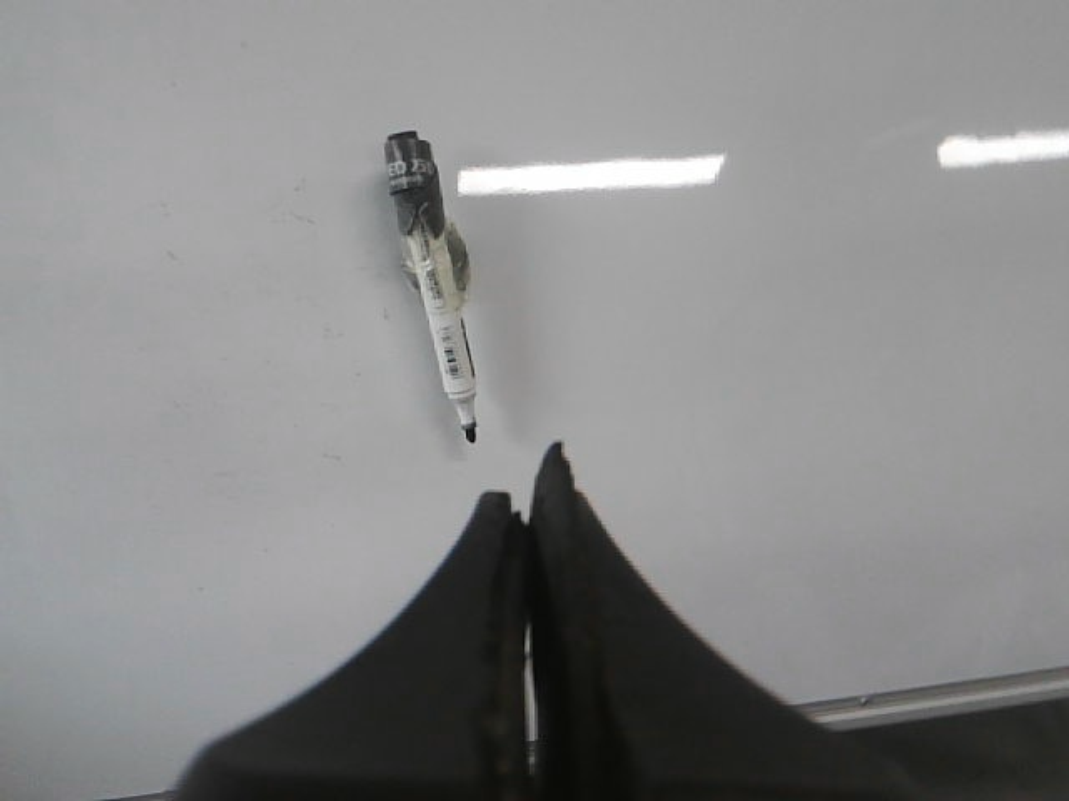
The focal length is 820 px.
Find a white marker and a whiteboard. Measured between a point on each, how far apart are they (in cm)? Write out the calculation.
White marker: pixel (436, 257), depth ≈ 34.5 cm
Whiteboard: pixel (792, 362), depth ≈ 40.4 cm
Offset in the image plane ≈ 17.4 cm
Depth offset = 40.4 - 34.5 = 5.9 cm
Straight-line distance = √(offset in the image plane² + depth offset²) = √(17.4² + 5.9²) = 18.4 cm
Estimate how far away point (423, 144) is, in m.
0.33
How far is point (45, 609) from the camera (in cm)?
36.9
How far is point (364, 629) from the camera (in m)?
0.39
